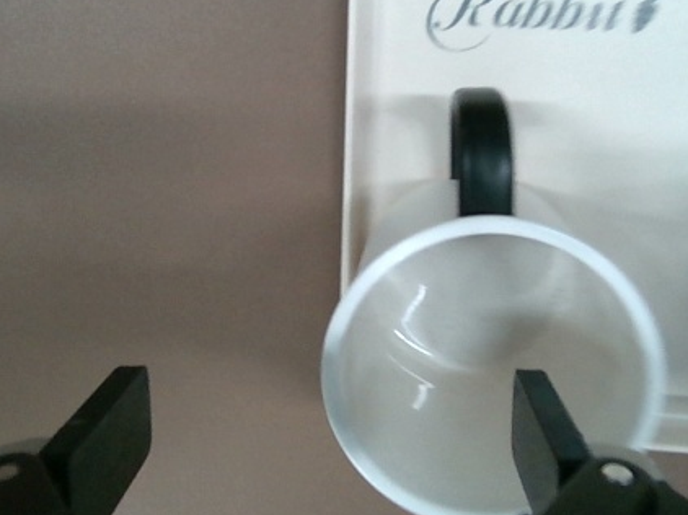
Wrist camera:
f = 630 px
If a depth image from this camera shows near things brighter, would the cup appear darker than the black handle? -> yes
With x increasing rightward, is the step dx from the cup to the image centre positive? -> no
Which way should the camera pan to bring the black handle to the middle of the frame: left or right? -> right
Starting from the centre of the picture, which direction leads toward the cup, right or left? -> right
Would shoving the black handle leftward bring it closer to the middle of the picture? -> yes
